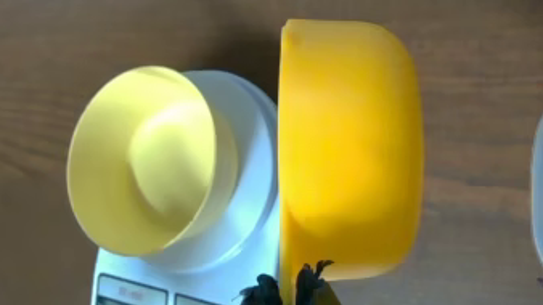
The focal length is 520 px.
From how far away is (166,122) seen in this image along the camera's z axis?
369 mm

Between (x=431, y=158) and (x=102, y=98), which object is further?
(x=102, y=98)

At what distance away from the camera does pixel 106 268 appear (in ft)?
1.32

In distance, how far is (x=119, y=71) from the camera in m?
0.46

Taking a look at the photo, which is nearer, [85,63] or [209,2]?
[209,2]

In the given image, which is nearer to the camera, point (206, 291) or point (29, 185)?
point (206, 291)

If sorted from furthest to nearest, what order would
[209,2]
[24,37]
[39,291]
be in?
[24,37]
[39,291]
[209,2]

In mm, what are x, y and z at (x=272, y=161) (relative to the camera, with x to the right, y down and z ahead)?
(1, 6, 338)

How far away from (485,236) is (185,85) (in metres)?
0.20

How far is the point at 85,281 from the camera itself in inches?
17.17

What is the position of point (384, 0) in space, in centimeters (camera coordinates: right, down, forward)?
(7.9, -10.6, 36.0)

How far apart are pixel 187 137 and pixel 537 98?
0.735ft

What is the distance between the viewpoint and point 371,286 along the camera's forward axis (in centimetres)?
33.2

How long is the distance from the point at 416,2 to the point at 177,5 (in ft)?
0.67

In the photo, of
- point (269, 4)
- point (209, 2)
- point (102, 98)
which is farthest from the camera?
point (209, 2)

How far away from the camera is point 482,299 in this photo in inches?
11.90

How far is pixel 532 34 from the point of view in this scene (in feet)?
1.03

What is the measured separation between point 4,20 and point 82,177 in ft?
0.96

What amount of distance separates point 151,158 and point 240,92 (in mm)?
81

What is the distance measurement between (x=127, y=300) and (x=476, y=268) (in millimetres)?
245

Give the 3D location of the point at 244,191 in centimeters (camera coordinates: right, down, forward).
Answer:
(-1.7, 2.5, 33.9)

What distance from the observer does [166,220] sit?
0.36 meters

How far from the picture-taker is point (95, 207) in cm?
35.1
